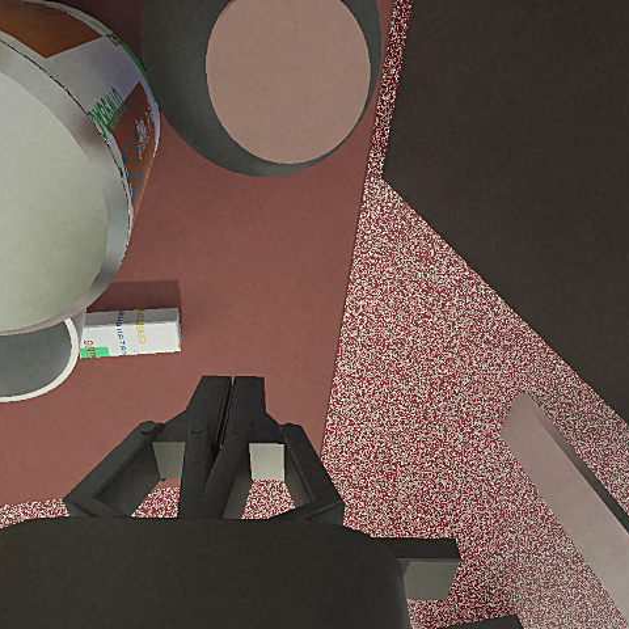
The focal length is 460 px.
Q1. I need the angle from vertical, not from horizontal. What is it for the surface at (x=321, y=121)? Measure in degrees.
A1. 90 deg

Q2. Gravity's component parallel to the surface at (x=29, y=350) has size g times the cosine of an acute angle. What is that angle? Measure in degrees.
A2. 6 deg

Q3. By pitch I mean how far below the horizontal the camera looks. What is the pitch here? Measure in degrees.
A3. 54 deg

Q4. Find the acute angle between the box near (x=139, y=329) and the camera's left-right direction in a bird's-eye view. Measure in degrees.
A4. 4 deg

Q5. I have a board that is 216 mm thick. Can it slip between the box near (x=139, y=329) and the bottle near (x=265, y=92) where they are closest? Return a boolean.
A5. false

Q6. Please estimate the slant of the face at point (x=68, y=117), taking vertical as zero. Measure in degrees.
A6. 45 deg

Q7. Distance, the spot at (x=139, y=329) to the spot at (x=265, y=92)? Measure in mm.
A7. 179 mm

